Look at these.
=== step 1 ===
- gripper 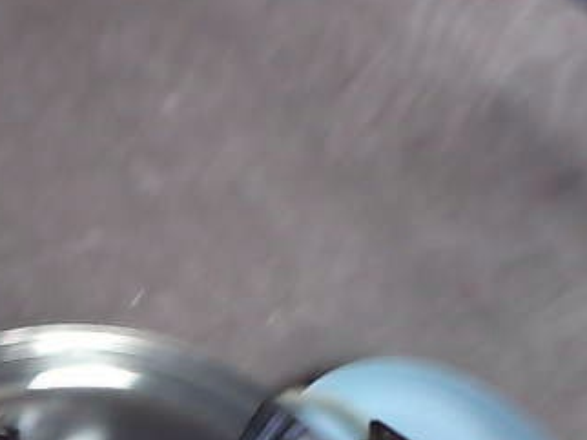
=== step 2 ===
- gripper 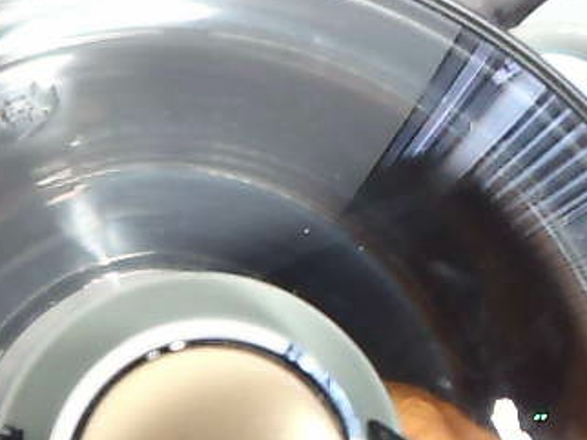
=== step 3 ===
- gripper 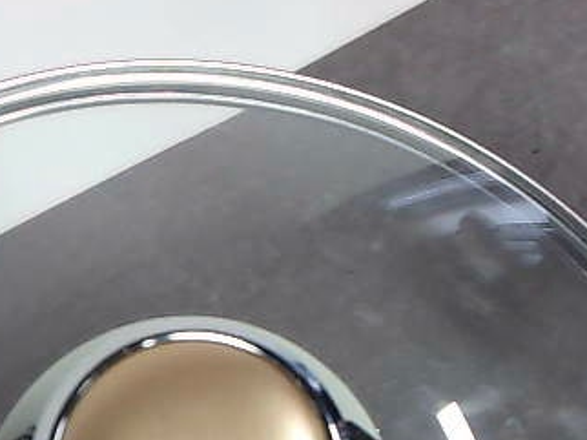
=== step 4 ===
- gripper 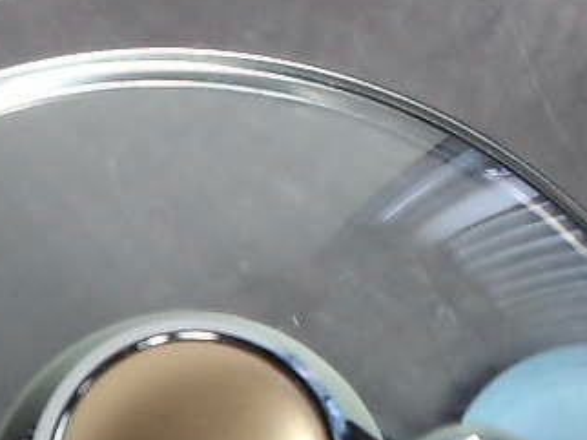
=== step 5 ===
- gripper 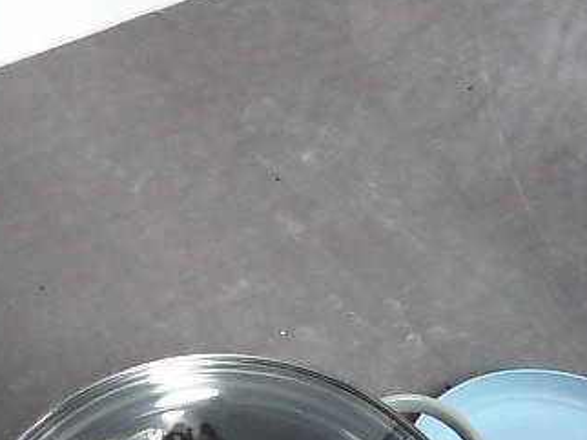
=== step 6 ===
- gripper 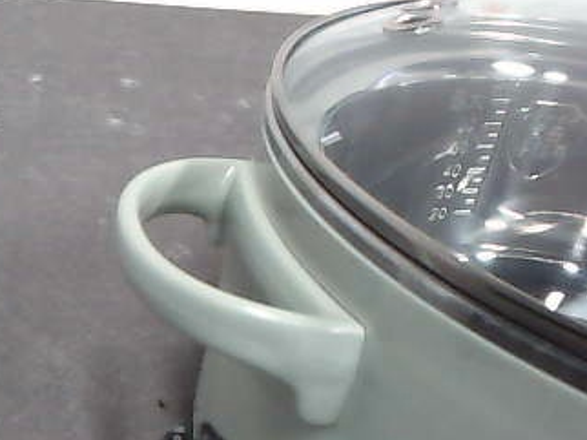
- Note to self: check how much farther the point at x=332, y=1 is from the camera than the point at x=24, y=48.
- 8.2 inches.
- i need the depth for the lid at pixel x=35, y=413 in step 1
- 13.3 inches.
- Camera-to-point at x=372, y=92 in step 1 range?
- 29.1 inches.
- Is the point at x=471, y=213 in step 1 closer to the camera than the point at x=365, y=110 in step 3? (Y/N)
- N.
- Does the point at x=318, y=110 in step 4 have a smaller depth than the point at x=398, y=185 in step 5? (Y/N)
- Y.
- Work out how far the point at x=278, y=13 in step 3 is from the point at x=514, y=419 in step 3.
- 20.2 inches.
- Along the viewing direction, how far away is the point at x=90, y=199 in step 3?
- 33.5 inches.
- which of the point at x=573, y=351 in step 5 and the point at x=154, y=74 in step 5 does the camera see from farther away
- The point at x=154, y=74 in step 5.
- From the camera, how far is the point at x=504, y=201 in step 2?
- 8.2 inches.
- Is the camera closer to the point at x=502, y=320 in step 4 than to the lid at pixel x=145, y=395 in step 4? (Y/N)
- N.
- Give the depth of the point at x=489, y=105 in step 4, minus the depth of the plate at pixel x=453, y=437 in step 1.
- 4.8 inches.
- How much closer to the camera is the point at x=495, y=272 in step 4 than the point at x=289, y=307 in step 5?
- 16.8 inches.
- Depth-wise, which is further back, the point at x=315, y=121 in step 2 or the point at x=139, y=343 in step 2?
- The point at x=315, y=121 in step 2.
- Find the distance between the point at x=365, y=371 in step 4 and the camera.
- 20.1 inches.
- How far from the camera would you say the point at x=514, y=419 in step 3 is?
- 23.7 inches.
